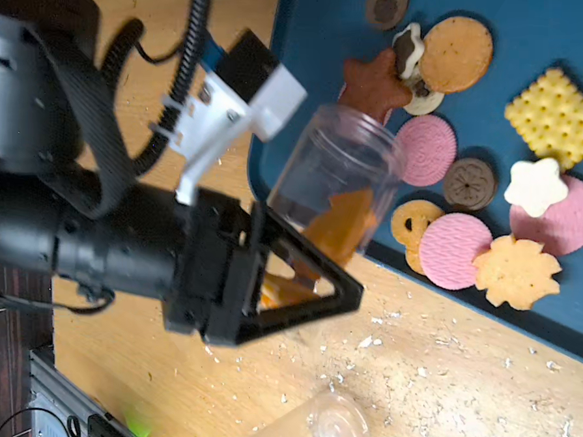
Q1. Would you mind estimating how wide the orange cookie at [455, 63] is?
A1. 3.8 cm

